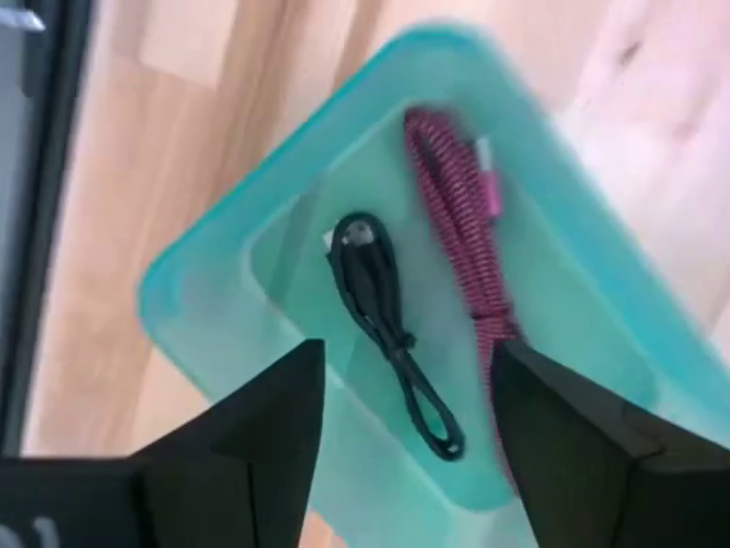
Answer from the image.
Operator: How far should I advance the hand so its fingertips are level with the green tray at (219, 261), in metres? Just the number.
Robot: 0.104
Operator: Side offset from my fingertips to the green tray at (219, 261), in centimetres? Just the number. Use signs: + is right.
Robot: -7.2
